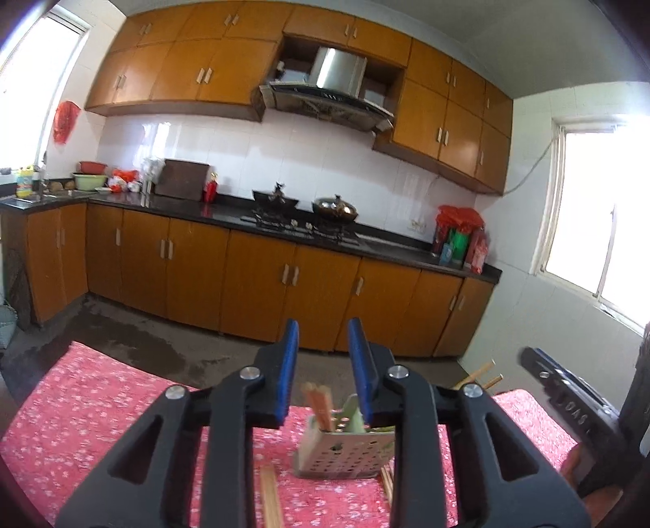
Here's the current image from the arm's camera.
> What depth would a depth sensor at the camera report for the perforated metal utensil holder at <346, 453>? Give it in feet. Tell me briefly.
Approximately 0.8 feet.
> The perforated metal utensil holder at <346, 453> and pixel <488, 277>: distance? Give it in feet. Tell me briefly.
Around 5.9 feet.
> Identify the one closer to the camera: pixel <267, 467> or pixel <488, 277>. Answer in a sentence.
Pixel <267, 467> sits closer.
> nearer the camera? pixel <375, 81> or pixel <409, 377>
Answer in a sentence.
It looks like pixel <409, 377> is nearer.
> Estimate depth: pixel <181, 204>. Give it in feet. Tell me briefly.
4.6 feet.
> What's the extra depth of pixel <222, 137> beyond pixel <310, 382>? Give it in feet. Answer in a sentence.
That's about 0.9 feet.
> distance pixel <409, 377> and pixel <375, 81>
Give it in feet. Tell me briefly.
About 7.1 feet, straight-line.
